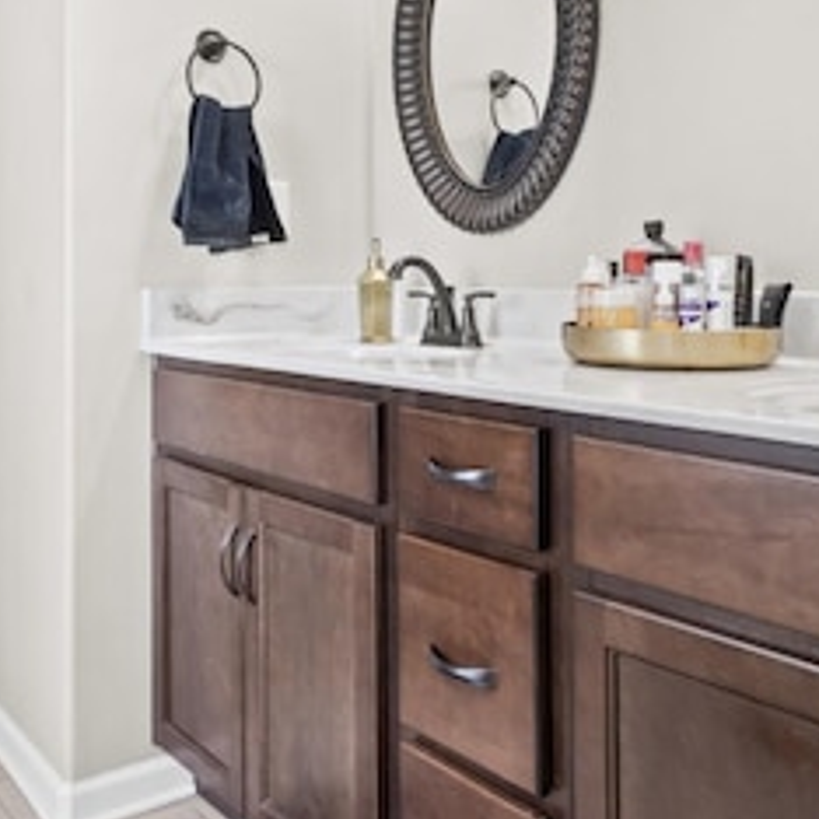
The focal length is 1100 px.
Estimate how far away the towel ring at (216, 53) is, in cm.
225.3
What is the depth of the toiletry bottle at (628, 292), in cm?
169.8
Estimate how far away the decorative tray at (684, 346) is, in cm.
155.1
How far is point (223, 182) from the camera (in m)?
2.156
